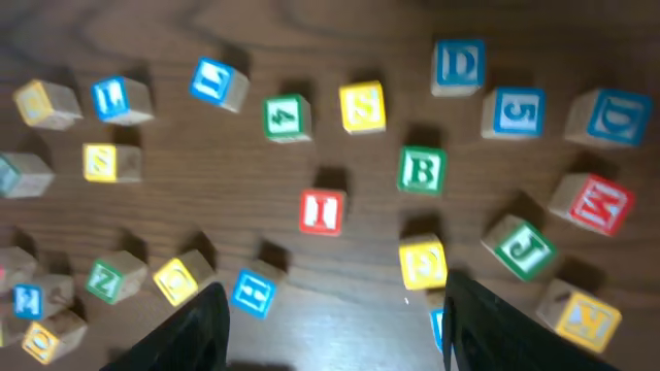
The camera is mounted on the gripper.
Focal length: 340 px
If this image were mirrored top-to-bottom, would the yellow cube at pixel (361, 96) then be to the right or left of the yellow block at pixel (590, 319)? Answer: Left
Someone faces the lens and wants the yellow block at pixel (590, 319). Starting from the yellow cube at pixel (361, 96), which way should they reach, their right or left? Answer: Left
